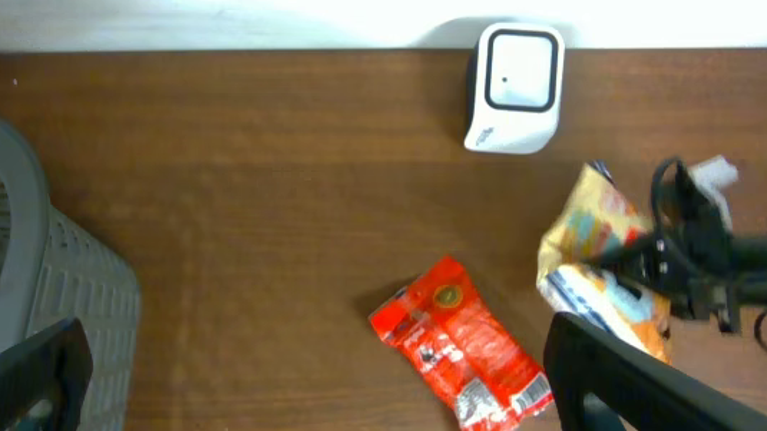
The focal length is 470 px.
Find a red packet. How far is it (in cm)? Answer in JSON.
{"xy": [432, 321], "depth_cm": 45.5}
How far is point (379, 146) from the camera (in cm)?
55.3
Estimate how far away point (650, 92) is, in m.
0.573
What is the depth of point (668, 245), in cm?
37.5
